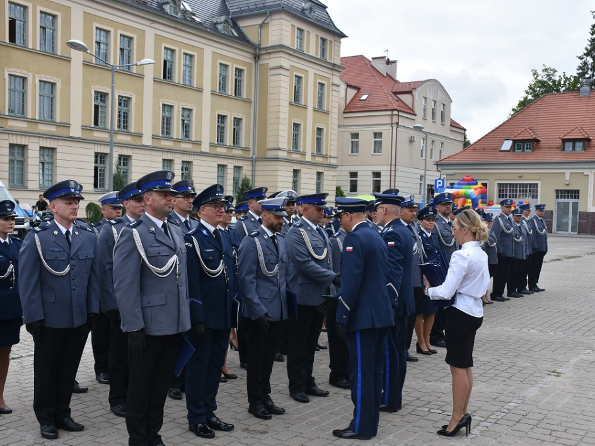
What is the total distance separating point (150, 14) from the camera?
35144mm

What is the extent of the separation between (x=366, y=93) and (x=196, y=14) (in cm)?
2155

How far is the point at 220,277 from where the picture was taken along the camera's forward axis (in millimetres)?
5927

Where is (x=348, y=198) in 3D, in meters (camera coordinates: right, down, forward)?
(0.52, -0.24, 6.24)

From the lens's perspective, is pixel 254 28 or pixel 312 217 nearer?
pixel 312 217

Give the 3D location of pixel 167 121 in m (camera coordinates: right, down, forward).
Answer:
(-7.82, -6.15, 37.46)

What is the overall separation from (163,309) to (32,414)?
226 cm

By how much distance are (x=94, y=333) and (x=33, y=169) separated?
83.6 ft

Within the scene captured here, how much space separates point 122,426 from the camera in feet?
19.3

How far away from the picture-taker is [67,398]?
5770 millimetres

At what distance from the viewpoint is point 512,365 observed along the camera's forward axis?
8621 millimetres

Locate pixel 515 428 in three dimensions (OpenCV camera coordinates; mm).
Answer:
(2137, 2007, 6102)

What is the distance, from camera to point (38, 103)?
30.3 metres

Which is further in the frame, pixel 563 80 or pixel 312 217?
pixel 563 80

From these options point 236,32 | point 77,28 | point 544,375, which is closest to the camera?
point 544,375

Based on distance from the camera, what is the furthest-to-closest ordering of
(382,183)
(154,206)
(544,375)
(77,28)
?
(382,183)
(77,28)
(544,375)
(154,206)

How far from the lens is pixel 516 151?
156 ft

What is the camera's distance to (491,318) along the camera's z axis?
1237 centimetres

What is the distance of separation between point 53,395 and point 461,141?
64378mm

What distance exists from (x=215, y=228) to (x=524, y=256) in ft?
36.9

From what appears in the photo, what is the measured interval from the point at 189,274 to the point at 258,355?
1.25 m

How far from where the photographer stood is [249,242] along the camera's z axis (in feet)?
20.7

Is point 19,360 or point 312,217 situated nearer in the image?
point 312,217
